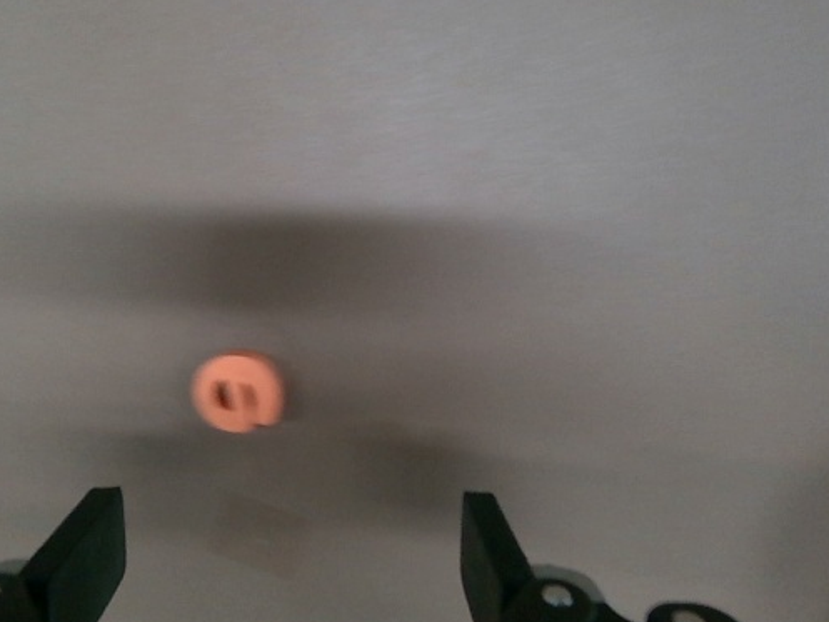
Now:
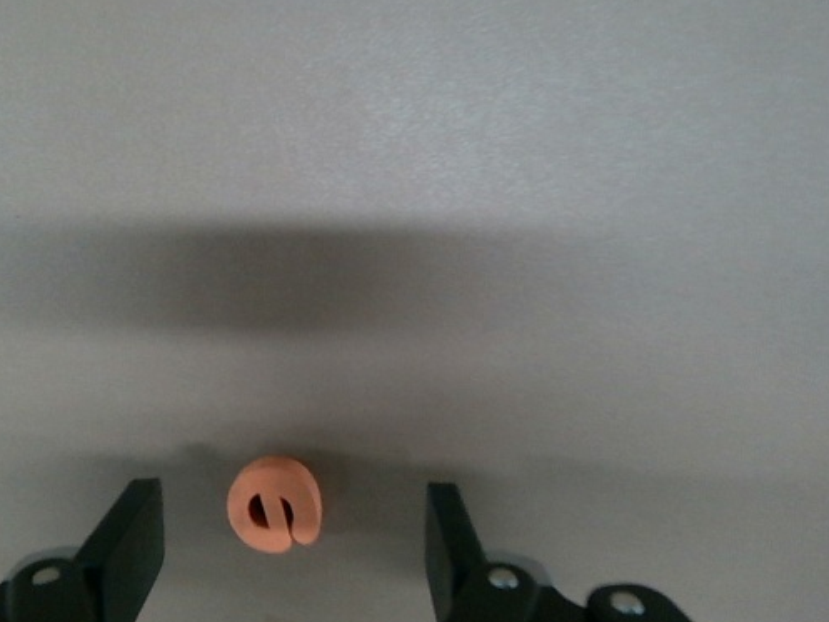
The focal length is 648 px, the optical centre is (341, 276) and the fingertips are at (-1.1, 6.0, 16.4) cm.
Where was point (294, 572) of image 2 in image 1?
[254, 451]
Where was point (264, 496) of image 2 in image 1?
[227, 380]
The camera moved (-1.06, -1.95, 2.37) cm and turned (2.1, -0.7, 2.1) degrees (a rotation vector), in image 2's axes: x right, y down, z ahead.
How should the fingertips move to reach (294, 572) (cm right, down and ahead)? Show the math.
Match in image 1: (254, 451)
Lens distortion: small
Without the rotation = (254, 451) rotated by (-2.1, 0.7, -2.1) degrees = (268, 479)
Disparity in y = 479 − 572 = -93 px
Pixels from centre = 479 − 276 = 203 px
Depth = (focal length × move down − pixels from centre × move ahead) ÷ disparity = (648 × (-1.95) − 203 × 2.37) ÷ (-93) = (-1263.6 − 481.11) ÷ (-93) = -1744.71 ÷ (-93) = 18.8 cm
Right of the camera = (x − centre x) × depth ÷ focal length = (294 − 341) × 18.8 ÷ 648 = -1.4 cm
Down from the camera = (y − centre y) × depth ÷ focal length = (572 − 276) × 18.8 ÷ 648 = 8.6 cm
Offset = (right, down, depth) − fingertips = (-1.4, 8.6, 18.8) − (-1.1, 6.0, 16.4) = (-0.3, 2.6, 2.4) cm
Would closing now pinch that exact spot? no
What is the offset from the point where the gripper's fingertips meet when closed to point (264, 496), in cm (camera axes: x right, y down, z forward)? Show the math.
Match in image 1: (227, 380)
Lens distortion: small
Without the rotation = (227, 380) rotated by (-2.1, 0.7, -2.1) degrees = (239, 408)
Disparity in y = 408 − 496 = -88 px
Pixels from centre = 408 − 276 = 132 px
Depth = (focal length × move down − pixels from centre × move ahead) ÷ disparity = (648 × (-1.95) − 132 × 2.37) ÷ (-88) = (-1263.6 − 312.84) ÷ (-88) = -1576.44 ÷ (-88) = 17.9 cm
Right of the camera = (x − centre x) × depth ÷ focal length = (264 − 341) × 17.9 ÷ 648 = -2.1 cm
Down from the camera = (y − centre y) × depth ÷ focal length = (496 − 276) × 17.9 ÷ 648 = 6.1 cm
Offset = (right, down, depth) − fingertips = (-2.1, 6.1, 17.9) − (-1.1, 6.0, 16.4) = (-1.0, 0.1, 1.5) cm
Would closing now pinch that exact spot? maybe
